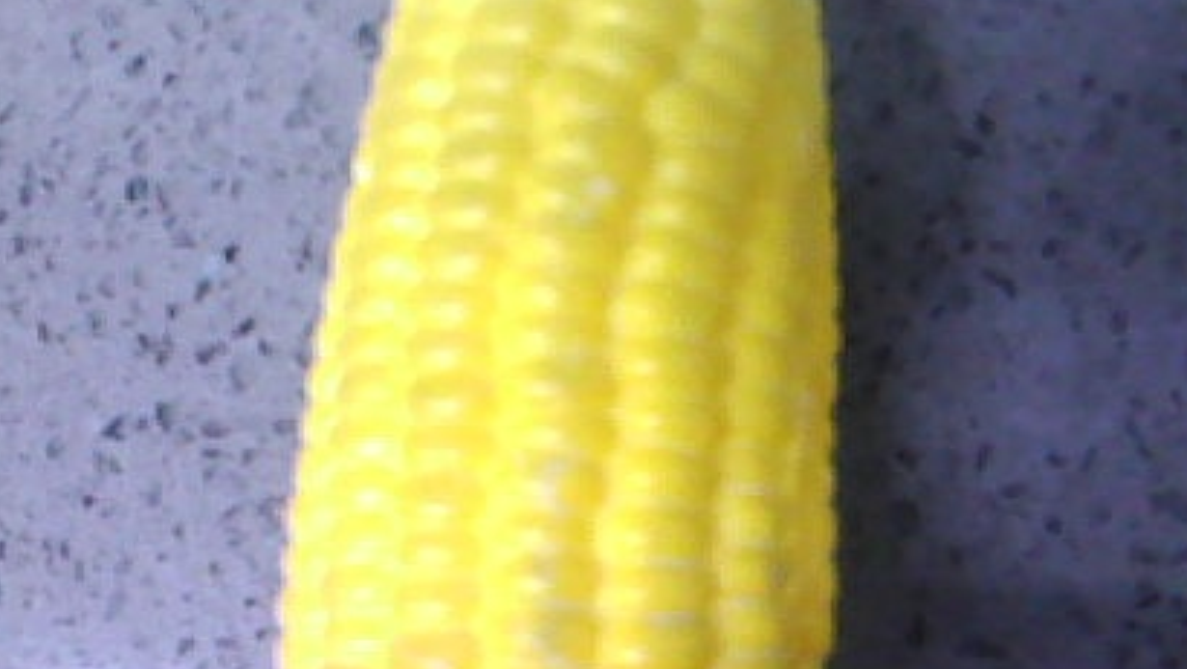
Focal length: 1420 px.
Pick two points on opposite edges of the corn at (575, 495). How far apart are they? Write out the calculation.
Physical span ~ 4.3 cm
Edge pixels: (294, 492), (835, 499)
Apparent span = sqrt((835 - 294)**2 + (499 - 492)**2) = 541 px
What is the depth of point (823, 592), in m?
0.114
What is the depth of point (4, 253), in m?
0.160
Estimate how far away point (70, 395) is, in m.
0.158
